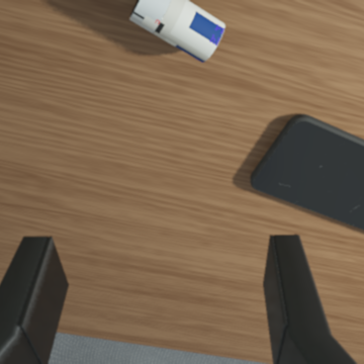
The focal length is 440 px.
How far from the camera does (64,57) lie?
0.952 feet

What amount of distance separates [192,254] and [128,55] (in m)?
0.199

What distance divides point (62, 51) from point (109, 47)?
0.031m

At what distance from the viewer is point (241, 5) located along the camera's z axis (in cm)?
26.4

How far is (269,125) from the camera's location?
316 millimetres

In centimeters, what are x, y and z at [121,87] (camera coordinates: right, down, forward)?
(-4.1, -6.4, 30.3)

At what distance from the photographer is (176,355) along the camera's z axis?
214.6 cm

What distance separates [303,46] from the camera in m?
0.278

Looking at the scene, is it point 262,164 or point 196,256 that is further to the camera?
point 196,256

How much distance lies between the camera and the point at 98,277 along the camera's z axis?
1.438 ft

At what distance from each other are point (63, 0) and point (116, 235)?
0.204m

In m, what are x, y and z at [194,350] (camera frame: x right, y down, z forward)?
(0.015, 0.199, 0.521)

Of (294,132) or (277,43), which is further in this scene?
(294,132)

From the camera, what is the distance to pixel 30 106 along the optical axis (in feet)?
1.035

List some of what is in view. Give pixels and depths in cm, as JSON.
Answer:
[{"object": "phone", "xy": [350, 179], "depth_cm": 33.5}, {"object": "battery", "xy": [180, 25], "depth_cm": 24.7}]

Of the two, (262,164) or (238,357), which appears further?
(238,357)

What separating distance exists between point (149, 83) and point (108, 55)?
0.104 feet

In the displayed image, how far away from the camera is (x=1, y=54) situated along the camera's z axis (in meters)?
0.291
